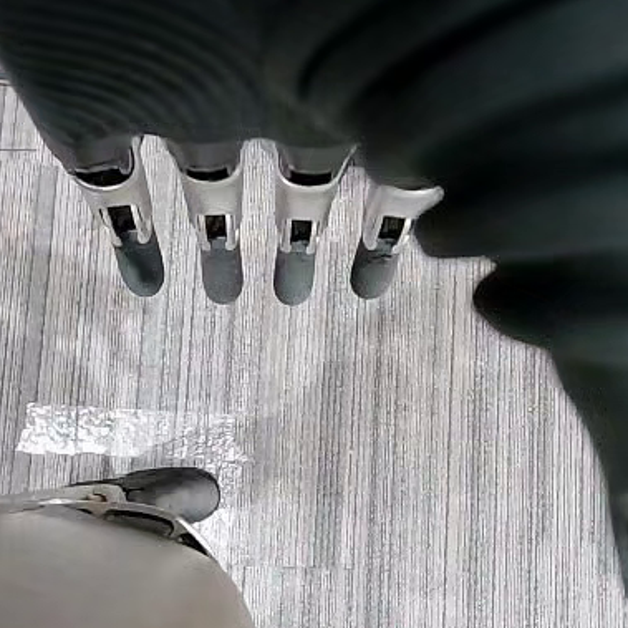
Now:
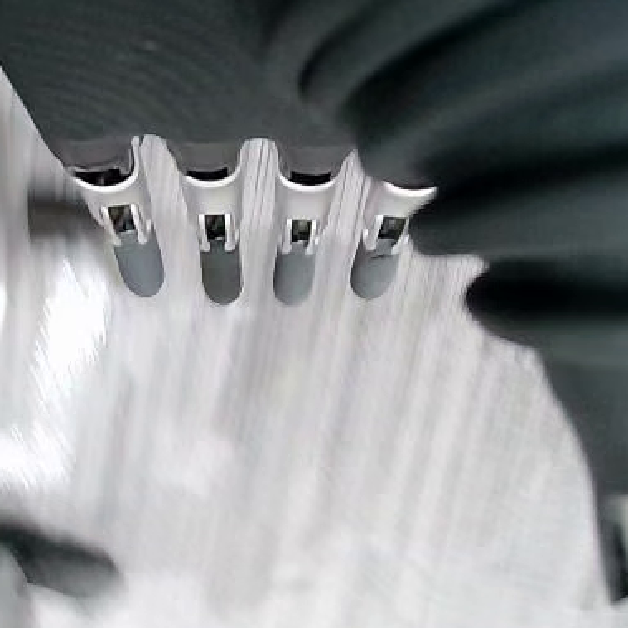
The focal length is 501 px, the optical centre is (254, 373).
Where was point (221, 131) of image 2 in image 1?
on the gripper
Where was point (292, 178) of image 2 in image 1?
on the gripper
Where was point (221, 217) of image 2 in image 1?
on the gripper
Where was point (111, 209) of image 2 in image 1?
on the gripper
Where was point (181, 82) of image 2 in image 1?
on the gripper
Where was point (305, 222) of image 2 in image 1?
on the gripper
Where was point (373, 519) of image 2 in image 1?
out of view
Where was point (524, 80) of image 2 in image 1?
on the gripper
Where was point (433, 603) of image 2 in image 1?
out of view
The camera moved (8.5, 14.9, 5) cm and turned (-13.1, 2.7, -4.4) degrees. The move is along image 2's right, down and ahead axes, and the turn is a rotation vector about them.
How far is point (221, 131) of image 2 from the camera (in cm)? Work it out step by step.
In image 1: it moves with the camera, so can't triangulate
Depth by eye ~ 8.7 cm
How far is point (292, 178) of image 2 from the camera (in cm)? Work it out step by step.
In image 1: it moves with the camera, so can't triangulate
Depth by eye ~ 13.2 cm
